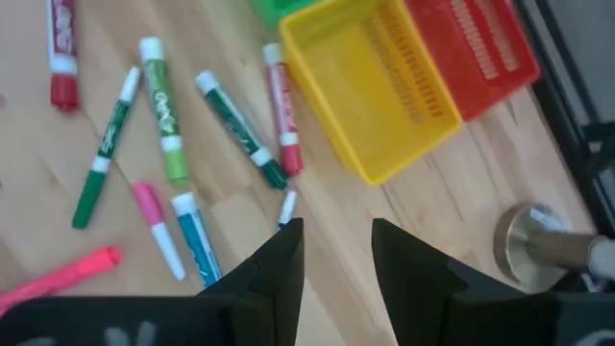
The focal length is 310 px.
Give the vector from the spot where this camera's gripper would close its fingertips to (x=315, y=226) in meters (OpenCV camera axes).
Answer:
(-0.004, 0.029, 0.187)

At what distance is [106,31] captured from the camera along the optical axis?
0.840ft

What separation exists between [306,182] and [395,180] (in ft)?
0.31

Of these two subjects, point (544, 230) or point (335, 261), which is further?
point (544, 230)

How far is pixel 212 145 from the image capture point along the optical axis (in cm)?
27.4

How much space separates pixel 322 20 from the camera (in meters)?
0.27

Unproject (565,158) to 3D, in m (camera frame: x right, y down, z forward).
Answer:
(0.317, -0.022, 0.383)

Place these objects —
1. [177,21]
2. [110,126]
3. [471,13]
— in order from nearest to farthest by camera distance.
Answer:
[110,126] → [177,21] → [471,13]

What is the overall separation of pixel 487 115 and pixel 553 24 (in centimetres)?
13.9

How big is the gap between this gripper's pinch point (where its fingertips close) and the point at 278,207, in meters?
0.18

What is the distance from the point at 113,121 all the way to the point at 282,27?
0.15m

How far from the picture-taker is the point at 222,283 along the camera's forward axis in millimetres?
64

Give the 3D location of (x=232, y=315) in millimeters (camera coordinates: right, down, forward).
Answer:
(-9, 17, 37)

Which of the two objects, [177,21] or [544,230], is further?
[544,230]

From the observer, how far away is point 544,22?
36.3 centimetres

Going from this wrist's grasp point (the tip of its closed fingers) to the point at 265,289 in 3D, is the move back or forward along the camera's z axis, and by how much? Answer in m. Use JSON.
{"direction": "back", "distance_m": 0.049}

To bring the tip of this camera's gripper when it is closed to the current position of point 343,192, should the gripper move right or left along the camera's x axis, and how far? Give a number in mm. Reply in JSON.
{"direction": "right", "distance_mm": 23}

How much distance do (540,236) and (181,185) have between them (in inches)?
14.59

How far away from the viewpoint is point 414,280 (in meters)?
0.07

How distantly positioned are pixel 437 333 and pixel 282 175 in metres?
0.22

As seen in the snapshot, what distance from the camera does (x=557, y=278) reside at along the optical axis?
32.9 cm

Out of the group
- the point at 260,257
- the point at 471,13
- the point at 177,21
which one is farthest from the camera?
the point at 471,13

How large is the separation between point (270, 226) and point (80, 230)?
15.1 centimetres

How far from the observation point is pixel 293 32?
25.8 cm

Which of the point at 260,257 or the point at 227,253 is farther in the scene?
the point at 227,253

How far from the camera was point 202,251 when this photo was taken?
255 mm

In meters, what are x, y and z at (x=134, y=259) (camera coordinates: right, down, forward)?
(-0.142, 0.069, 0.253)
